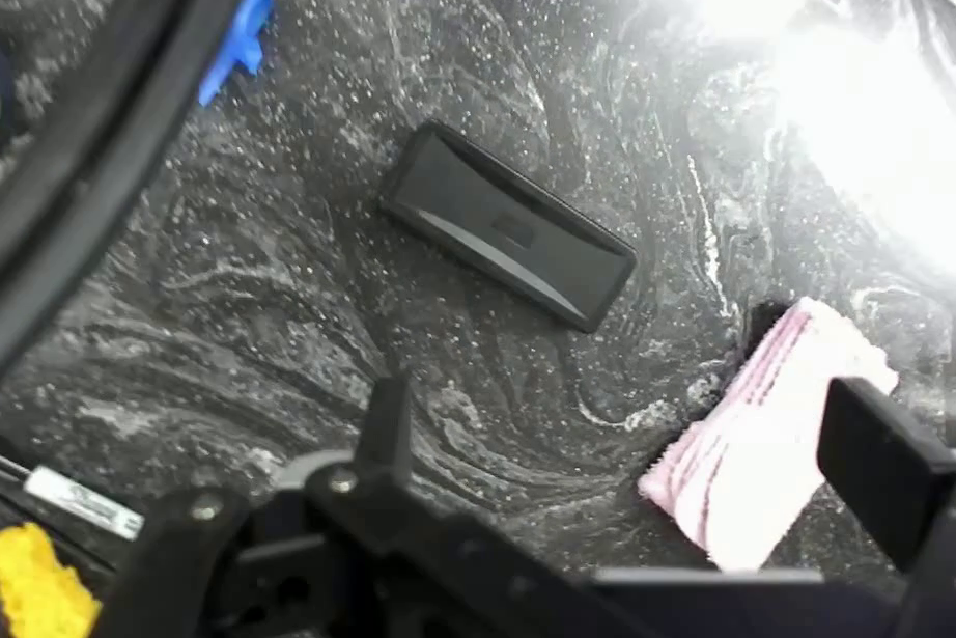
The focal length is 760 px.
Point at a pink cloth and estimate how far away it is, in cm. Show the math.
Pixel: (734, 480)
Endpoints: (688, 536), (862, 336)
Apparent size = sqrt((862 - 688)^2 + (536 - 336)^2) = 265 px
True size ≈ 14.2 cm
Distance = focal length * true size / apparent size = 760 * 14.2 / 265 = 40.7 cm
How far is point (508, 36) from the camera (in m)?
0.37
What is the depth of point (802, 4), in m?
0.40
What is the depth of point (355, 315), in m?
0.38
